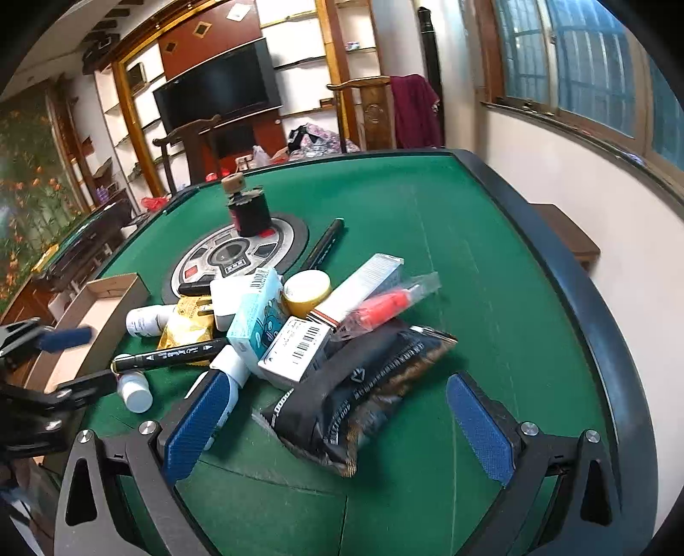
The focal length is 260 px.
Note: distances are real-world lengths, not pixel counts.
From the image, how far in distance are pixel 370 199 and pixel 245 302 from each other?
29.4 centimetres

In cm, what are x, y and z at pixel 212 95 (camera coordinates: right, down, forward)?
(-107.4, -171.3, 157.0)

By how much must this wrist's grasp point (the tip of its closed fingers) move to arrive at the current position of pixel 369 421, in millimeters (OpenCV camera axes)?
(18, 40, 18)

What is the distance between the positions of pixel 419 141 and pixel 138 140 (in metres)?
2.803

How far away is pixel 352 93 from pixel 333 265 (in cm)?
202.6

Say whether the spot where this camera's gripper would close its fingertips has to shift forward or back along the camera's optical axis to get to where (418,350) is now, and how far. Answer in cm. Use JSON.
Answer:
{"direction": "forward", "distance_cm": 3.6}

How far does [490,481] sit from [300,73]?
2.428 metres

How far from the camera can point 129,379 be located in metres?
0.171

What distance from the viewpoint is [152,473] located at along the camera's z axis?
0.043 metres

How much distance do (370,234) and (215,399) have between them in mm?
278

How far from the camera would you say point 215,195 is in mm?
594

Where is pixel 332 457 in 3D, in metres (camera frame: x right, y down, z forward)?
(-0.002, 0.081, 0.114)

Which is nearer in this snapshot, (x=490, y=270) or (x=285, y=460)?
(x=285, y=460)

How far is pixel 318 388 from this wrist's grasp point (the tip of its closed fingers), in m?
0.021

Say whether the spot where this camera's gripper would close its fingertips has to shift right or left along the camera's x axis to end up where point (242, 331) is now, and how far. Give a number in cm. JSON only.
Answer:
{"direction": "left", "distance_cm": 6.4}

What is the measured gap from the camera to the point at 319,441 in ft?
0.382

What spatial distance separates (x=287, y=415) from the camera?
0.129m

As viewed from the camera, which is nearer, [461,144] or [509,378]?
[509,378]

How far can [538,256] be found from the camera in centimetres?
24.2

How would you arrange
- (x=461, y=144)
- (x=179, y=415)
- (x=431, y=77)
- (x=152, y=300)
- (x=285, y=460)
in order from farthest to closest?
(x=461, y=144) → (x=431, y=77) → (x=152, y=300) → (x=285, y=460) → (x=179, y=415)

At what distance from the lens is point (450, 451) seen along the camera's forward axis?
0.136 meters

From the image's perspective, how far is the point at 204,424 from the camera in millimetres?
80

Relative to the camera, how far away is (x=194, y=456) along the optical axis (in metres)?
0.068

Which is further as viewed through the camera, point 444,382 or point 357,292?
point 357,292

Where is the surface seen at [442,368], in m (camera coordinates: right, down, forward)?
(0.079, 0.055, 0.182)

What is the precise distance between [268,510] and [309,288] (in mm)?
174

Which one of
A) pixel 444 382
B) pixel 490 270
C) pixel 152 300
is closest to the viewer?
pixel 444 382
